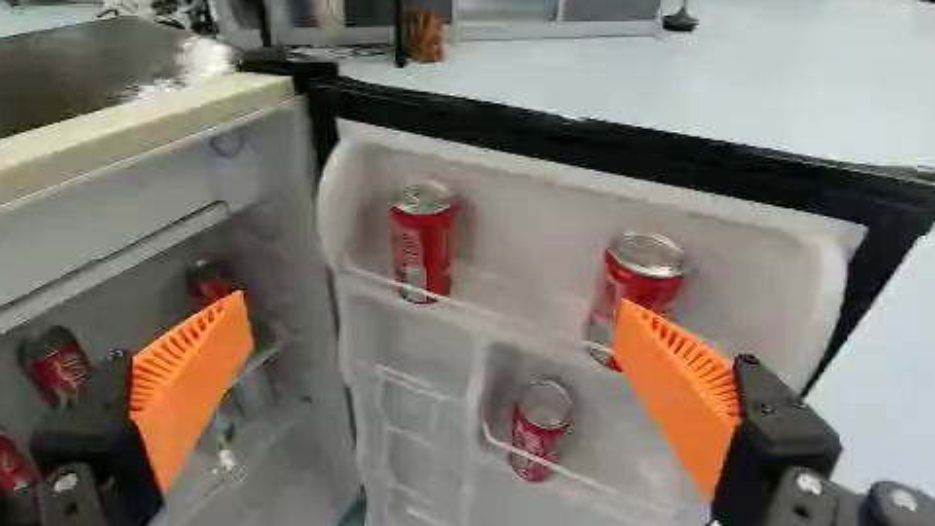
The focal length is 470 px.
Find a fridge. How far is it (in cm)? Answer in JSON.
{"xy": [71, 219], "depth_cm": 39.6}
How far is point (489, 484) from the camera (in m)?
0.543
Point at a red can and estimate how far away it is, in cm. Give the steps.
Location: (425, 205)
Opposite edges: (417, 287), (425, 182)
Apparent size = sqrt((425 - 417)^2 + (287 - 182)^2) = 105 px
Real size ≈ 9.2 cm
Distance from the camera = focal length * real size / apparent size = 470 * 9.2 / 105 = 41.2 cm
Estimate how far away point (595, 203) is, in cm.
35.5
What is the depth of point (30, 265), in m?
0.381
